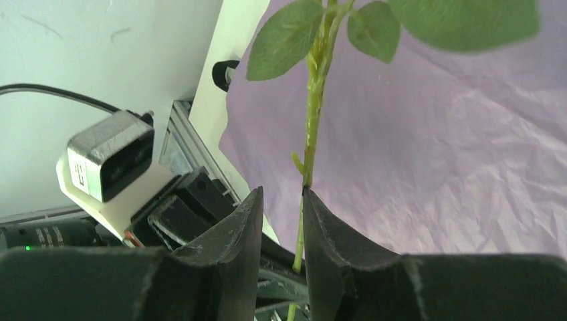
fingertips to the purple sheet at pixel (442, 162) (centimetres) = 15.4
